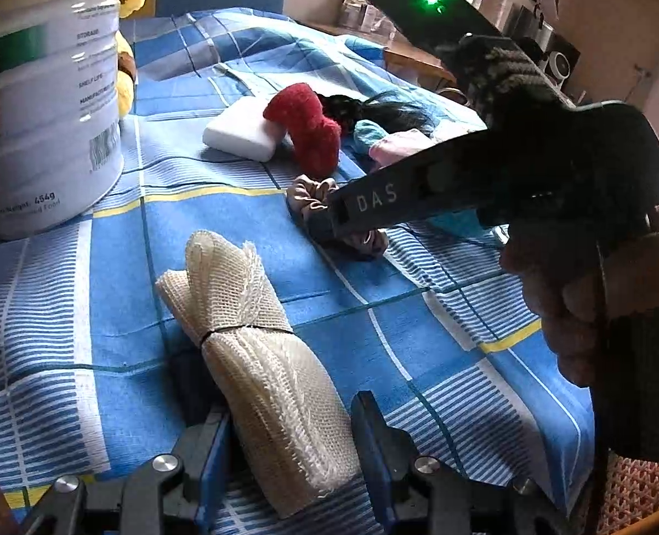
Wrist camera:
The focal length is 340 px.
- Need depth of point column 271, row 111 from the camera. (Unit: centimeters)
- roughly 25.0 cm
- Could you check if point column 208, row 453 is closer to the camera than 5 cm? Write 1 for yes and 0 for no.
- 0
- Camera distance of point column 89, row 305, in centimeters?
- roughly 12.5 cm
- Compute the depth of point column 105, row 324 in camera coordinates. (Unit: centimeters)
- roughly 12.1 cm
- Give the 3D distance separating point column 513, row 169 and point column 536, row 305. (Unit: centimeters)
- roughly 6.2 cm
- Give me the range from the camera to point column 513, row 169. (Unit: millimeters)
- roughly 77 mm
